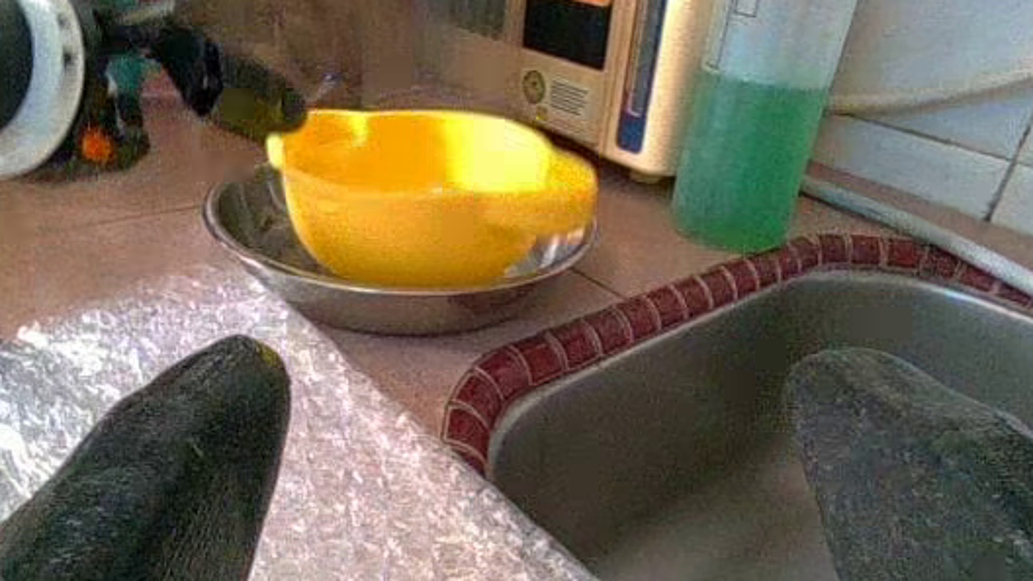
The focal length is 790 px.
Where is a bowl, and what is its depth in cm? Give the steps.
Pixel: (437, 200)
Opposite edges: (285, 197), (592, 201)
Size in the image = √((592 − 285)² + (201 − 197)²) = 307 px
True size ≈ 11.2 cm
Distance from the camera = focal length × true size ÷ size in the image = 790 × 11.2 ÷ 307 = 28.8 cm
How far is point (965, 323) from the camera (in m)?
0.40
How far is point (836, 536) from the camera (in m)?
0.09
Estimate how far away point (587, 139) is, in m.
0.45
